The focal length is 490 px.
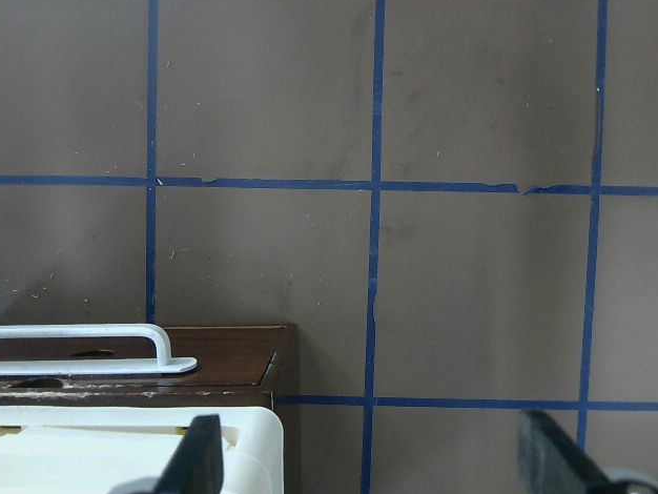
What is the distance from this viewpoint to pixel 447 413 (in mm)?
545

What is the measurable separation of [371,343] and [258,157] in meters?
0.239

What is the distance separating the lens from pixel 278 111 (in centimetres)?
52.6

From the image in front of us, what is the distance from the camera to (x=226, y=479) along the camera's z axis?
24.2 cm

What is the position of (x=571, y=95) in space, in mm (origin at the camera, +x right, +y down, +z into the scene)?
(260, -163, 524)

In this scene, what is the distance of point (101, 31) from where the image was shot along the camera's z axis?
1.710 ft

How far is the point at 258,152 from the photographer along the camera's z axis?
52.8cm

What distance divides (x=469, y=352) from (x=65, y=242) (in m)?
0.461

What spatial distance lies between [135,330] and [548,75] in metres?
0.483

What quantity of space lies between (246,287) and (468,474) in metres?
0.326

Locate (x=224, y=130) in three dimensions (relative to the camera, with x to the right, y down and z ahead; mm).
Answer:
(-113, -125, 527)

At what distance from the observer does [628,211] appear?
1.741 feet

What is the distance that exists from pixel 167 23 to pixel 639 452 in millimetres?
704

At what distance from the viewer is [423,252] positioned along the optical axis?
21.04 inches

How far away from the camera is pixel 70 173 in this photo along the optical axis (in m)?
0.530

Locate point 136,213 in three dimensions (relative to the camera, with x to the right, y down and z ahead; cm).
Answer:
(-21.0, -3.6, 53.3)

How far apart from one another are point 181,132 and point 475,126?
31.7 centimetres

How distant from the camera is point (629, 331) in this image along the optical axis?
0.539 metres
